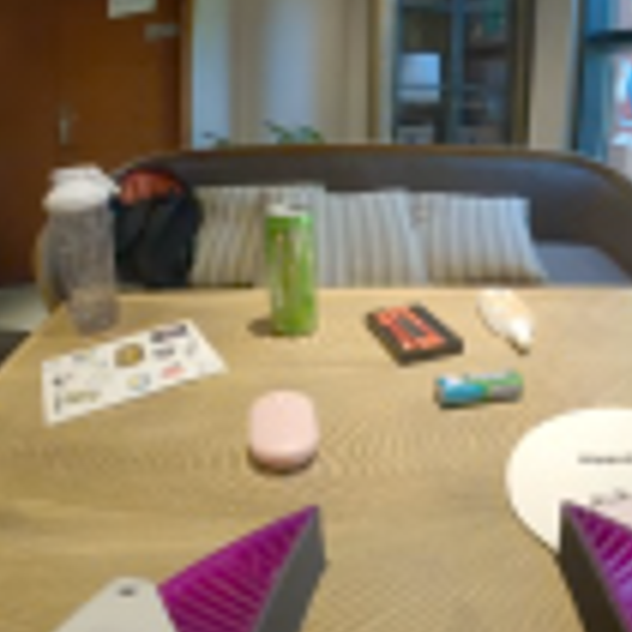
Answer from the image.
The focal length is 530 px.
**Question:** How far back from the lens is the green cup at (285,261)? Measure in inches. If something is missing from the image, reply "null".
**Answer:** ~23.8 inches

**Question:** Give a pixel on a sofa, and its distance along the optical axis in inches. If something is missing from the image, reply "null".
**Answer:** (472,177), 61.5 inches

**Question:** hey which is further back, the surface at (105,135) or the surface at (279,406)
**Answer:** the surface at (105,135)

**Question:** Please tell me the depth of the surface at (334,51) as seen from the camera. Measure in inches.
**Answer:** ~109.7 inches

